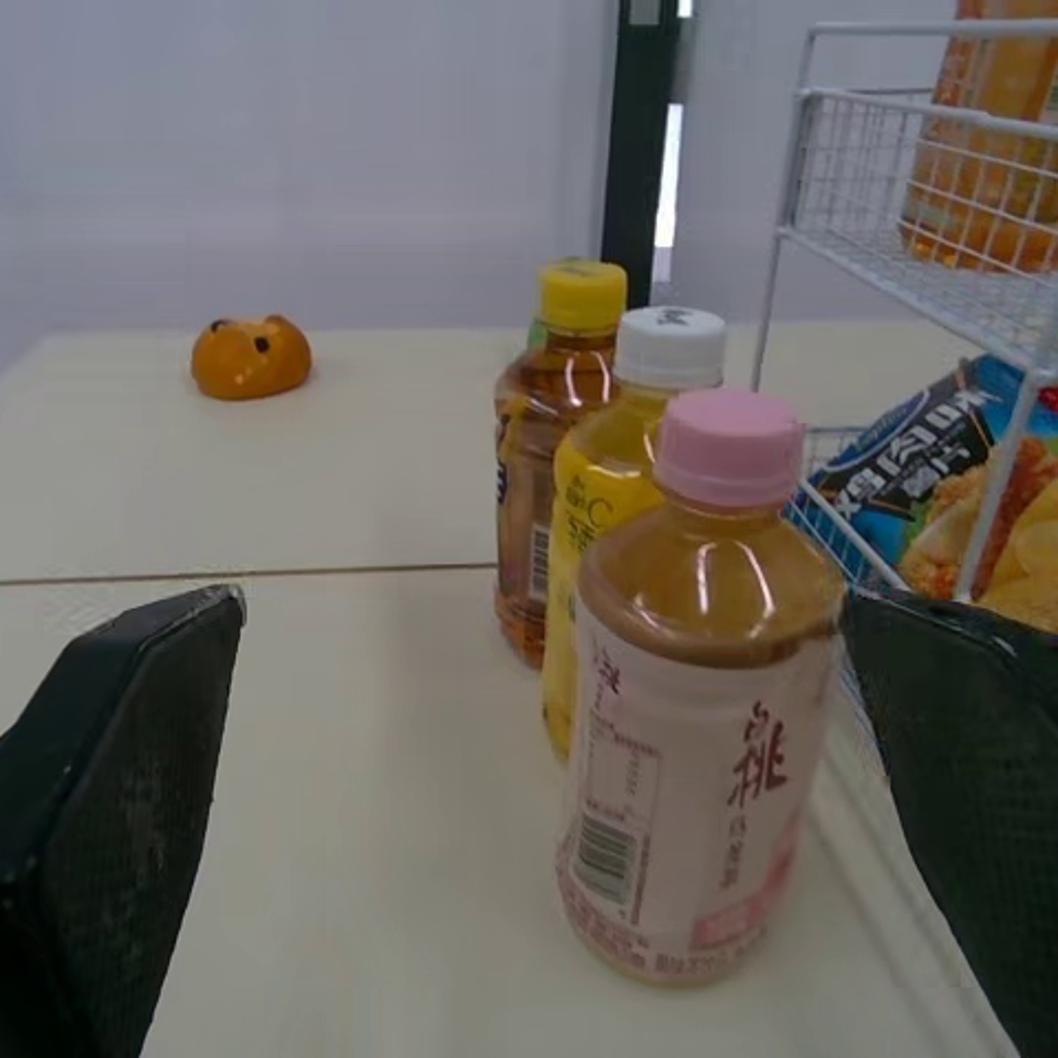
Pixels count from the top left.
Question: the pink-capped bottle, width
Roughly is fine.
Answer: 58 mm.

